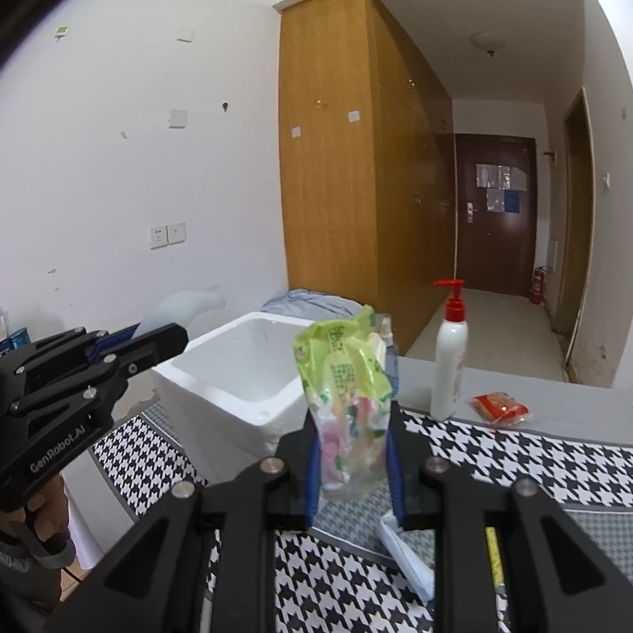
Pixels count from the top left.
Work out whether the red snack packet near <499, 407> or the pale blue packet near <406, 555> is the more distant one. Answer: the red snack packet
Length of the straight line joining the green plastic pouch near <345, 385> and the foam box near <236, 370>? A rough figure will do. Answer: 292 mm
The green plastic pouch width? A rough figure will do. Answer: 31 mm
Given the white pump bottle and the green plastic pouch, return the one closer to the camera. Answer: the green plastic pouch
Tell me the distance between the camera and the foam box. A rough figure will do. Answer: 362 mm
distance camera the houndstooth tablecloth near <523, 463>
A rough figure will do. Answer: 313 mm
